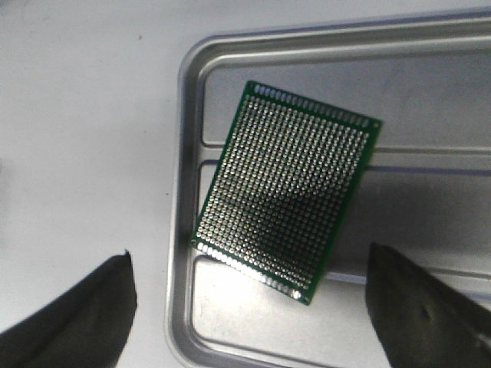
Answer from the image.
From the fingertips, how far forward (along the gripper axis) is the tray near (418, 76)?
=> It's 5.5 cm.
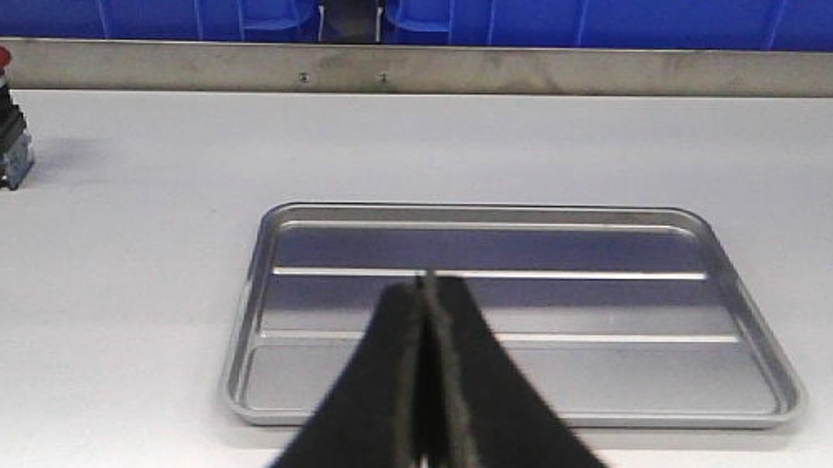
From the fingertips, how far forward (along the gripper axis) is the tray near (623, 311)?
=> It's 23.2 cm.
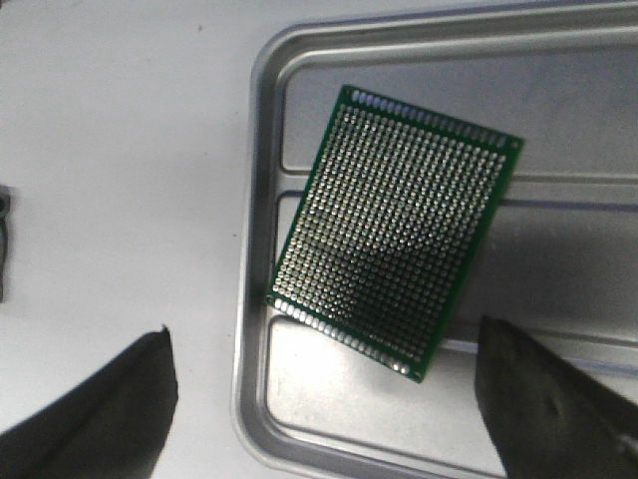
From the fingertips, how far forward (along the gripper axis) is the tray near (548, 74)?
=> It's 5.5 cm.
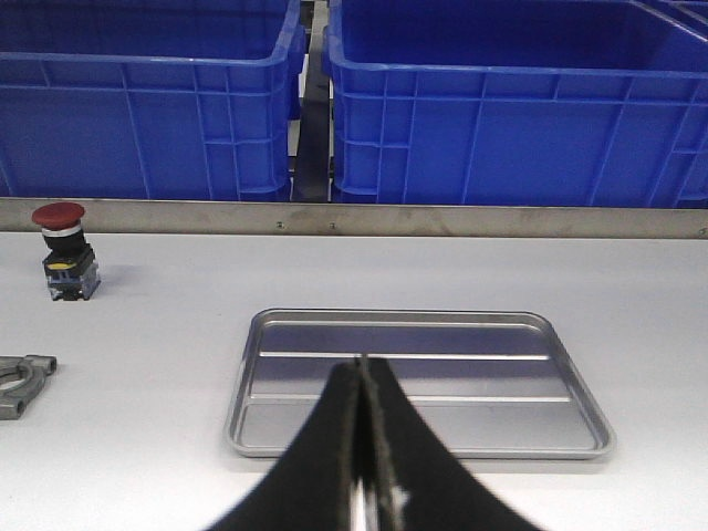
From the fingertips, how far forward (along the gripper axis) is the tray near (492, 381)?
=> It's 23.2 cm.
